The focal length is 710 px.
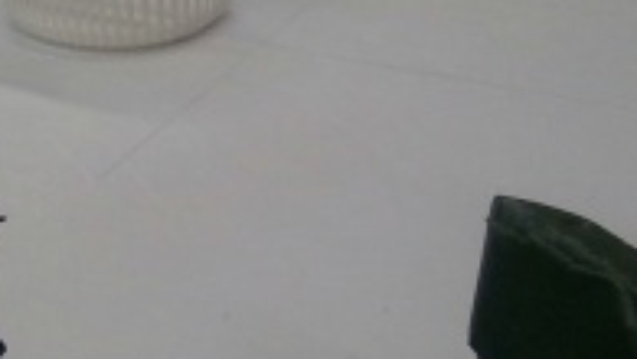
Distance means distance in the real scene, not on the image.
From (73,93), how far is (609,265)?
0.876 ft

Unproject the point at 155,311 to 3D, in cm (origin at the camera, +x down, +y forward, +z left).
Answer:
(3.8, 20.0, 4.7)

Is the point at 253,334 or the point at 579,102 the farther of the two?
the point at 579,102

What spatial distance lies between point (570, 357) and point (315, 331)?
11.5 cm

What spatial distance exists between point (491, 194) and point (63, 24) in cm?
21.4

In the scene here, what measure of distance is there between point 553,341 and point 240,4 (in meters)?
0.338

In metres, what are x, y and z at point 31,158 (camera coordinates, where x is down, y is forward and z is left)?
(-0.009, 0.263, 0.112)

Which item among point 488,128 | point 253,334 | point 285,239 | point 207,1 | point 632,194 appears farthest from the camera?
point 207,1

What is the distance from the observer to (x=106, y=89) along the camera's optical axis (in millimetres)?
311

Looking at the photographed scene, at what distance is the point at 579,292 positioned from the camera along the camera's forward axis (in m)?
0.088

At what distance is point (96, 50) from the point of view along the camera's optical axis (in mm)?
344

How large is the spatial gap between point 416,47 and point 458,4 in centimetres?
6.1

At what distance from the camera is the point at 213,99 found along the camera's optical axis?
12.07 inches

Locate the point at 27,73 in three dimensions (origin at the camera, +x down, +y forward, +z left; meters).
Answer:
(-0.051, 0.323, 0.138)

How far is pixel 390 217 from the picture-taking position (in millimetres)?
245

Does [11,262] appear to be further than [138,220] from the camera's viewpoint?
No

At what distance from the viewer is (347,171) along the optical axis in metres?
0.267

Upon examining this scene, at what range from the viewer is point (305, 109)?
0.302m

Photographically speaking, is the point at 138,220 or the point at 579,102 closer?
the point at 138,220

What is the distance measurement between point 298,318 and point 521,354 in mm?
110

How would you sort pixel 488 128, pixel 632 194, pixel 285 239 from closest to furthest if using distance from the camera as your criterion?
pixel 285 239 < pixel 632 194 < pixel 488 128

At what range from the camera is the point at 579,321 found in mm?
88

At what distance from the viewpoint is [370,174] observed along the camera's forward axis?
0.869ft
